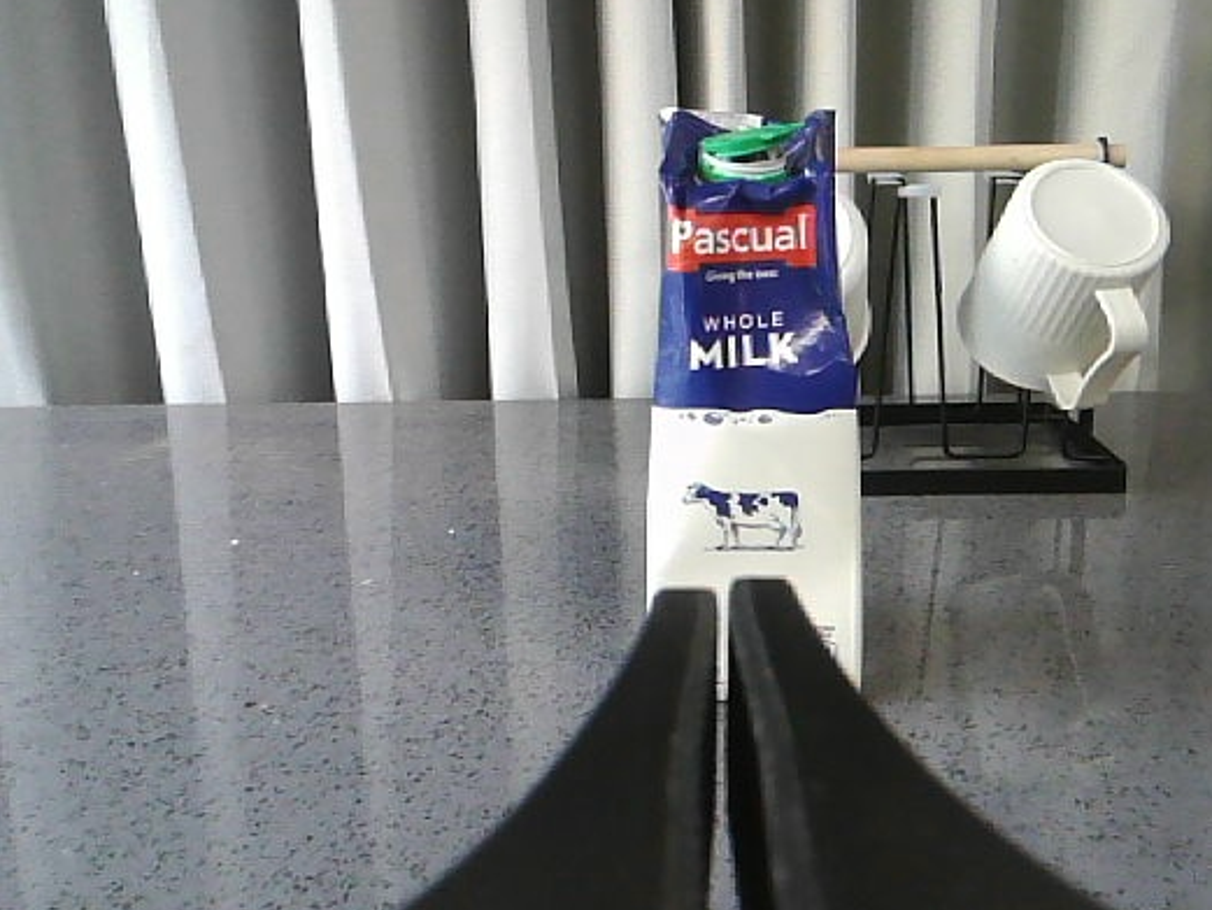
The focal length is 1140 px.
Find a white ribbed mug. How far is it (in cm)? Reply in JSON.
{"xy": [1050, 308], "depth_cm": 55.2}
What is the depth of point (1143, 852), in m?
0.325
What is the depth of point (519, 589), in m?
0.491
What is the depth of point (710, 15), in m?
0.720
